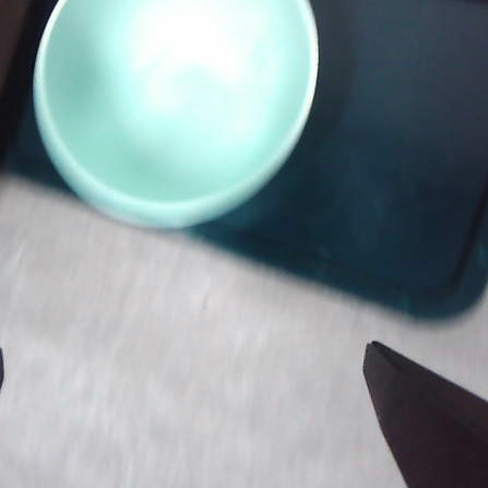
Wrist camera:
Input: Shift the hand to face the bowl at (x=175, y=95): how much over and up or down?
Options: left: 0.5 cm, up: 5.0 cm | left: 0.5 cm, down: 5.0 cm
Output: left: 0.5 cm, up: 5.0 cm
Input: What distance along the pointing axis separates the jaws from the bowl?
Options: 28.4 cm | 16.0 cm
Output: 16.0 cm
